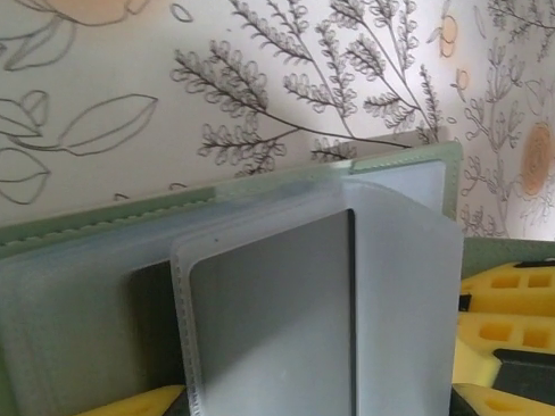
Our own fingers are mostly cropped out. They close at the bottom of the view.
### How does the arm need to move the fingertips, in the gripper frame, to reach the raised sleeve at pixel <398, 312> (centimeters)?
Right by 2.1 cm / up by 0.4 cm / forward by 2.9 cm

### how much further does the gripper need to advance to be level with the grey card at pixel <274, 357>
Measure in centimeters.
~2.1 cm

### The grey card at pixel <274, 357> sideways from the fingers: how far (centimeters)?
Left by 1.1 cm

